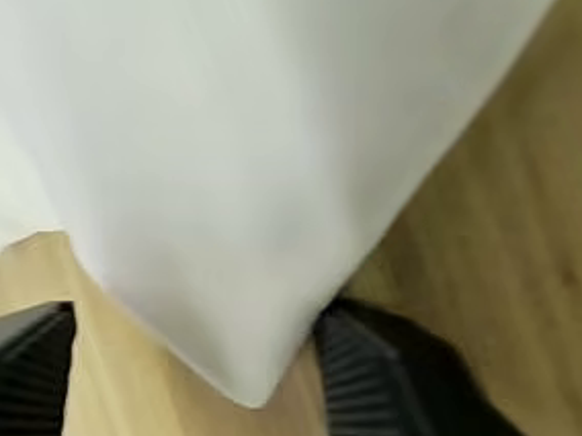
1. How far off is pixel [529, 232] from whoever took this picture? (Unit: centimetres)
8.3 cm
2. Figure out whether pixel [123, 267] or pixel [460, 220] is nearer the camera.
pixel [460, 220]
3. Estimate the distance that separates pixel [556, 201] and pixel [460, 220]. (Unit: centimetres)
1.1 cm
4. Camera-to-pixel [472, 312] range? (Unit: centimetres)
8.8 cm
5. Need depth of pixel [556, 201] from the camera. (Unit: centimetres)
8.1 cm
